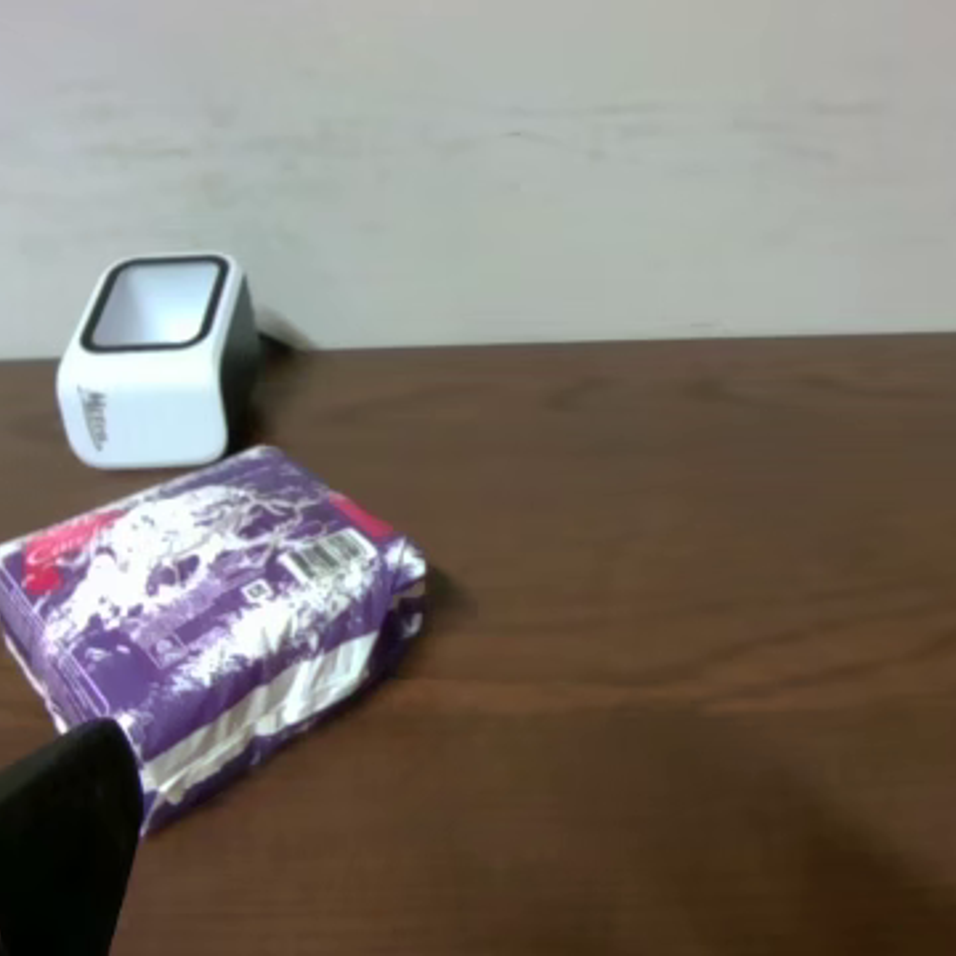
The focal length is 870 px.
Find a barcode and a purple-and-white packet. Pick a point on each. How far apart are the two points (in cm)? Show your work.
Barcode: pixel (335, 553), depth ≈ 30.8 cm
Purple-and-white packet: pixel (205, 609), depth ≈ 28.1 cm
Gap in the image plane ≈ 3.9 cm
Depth gap = 30.8 − 28.1 = 2.7 cm
Total distance = √(gap in the image plane² + depth gap²) = √(3.9² + 2.7²) = 4.7 cm
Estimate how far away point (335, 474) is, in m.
0.47
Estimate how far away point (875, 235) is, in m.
0.57
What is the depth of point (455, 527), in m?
0.42
